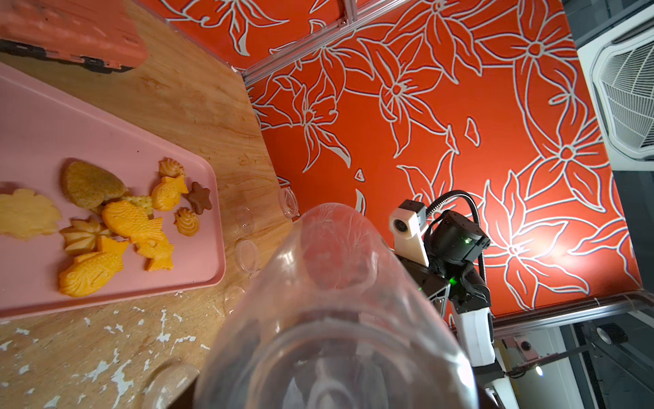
Q1. What's the sideways correction so the jaws line up with the pink tray at [69, 134]? Tell me briefly.
A1. About 29.6 centimetres to the left, I think.

Q2. What's the sideways correction so the jaws line up with the brown star at [198, 195]? Tell me briefly.
A2. About 22.2 centimetres to the left, I think.

Q3. What's the sideways correction so the jaws line up with the orange case at [82, 31]? Tell me briefly.
A3. About 27.4 centimetres to the left, I think.

Q4. Would moving the gripper 50 centimetres in its pointing direction leave it still before the brown star at [198, 195]? Answer yes or no.
A4. No.

Q5. Distance the end effector must still advance to draw even with the pink tray at [69, 134]? Tell me briefly.
A5. Looks like 19.9 centimetres.

Q6. How far up or down in the gripper frame must the TCP shift to be aligned with the orange case at [82, 31]? Tell me briefly.
A6. Estimate: 12.7 centimetres up.

Q7. Report the distance the orange case at [82, 31] lies ahead of the fingertips along the gripper's heading. Tell me briefly.
A7. About 24.0 centimetres along the axis.

